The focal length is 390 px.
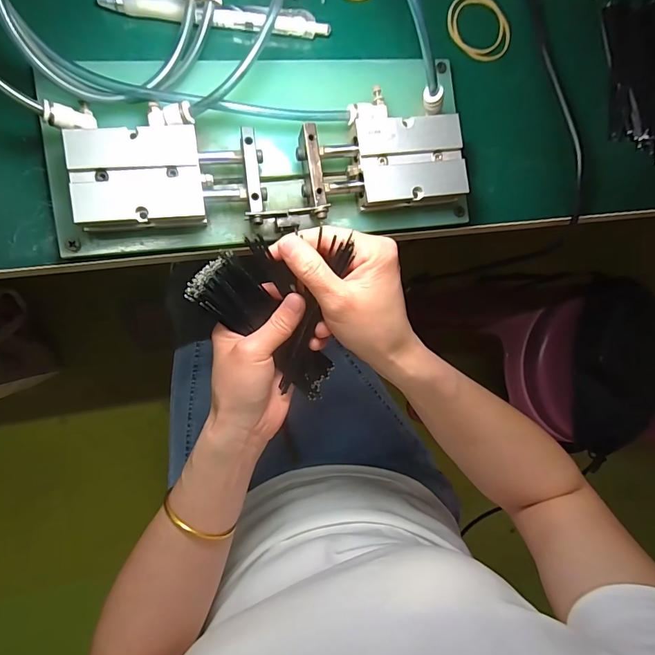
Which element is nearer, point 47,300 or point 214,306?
point 214,306

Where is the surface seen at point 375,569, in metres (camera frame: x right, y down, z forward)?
(0.029, 0.149, 0.232)

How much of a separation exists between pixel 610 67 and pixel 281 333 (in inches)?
13.75

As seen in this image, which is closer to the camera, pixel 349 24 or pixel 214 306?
pixel 214 306

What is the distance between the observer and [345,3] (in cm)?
29.5

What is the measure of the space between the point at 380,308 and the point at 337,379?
0.902ft

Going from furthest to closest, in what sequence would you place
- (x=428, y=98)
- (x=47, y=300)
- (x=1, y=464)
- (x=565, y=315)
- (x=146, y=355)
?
1. (x=1, y=464)
2. (x=146, y=355)
3. (x=47, y=300)
4. (x=565, y=315)
5. (x=428, y=98)

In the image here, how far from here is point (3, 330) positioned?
69.9 centimetres

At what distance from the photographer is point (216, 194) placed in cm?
24.1

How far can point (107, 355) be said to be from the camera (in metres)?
0.898

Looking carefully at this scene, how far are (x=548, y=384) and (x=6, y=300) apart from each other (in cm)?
100.1

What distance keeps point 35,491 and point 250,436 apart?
48.72 inches

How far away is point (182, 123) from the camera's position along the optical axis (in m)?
0.237

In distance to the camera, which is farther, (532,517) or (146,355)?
(146,355)

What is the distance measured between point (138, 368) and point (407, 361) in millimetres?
867

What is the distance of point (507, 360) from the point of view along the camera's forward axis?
28.36 inches

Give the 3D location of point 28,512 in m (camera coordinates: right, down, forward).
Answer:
(-0.884, 0.549, 1.072)

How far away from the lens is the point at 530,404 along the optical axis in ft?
2.249

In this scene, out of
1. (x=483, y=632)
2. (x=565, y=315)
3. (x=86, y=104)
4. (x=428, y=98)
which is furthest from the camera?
(x=565, y=315)

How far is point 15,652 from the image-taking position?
961 mm

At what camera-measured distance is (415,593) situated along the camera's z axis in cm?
21.3

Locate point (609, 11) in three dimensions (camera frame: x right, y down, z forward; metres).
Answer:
(0.230, -0.258, 0.346)

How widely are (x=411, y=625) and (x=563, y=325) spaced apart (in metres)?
0.603
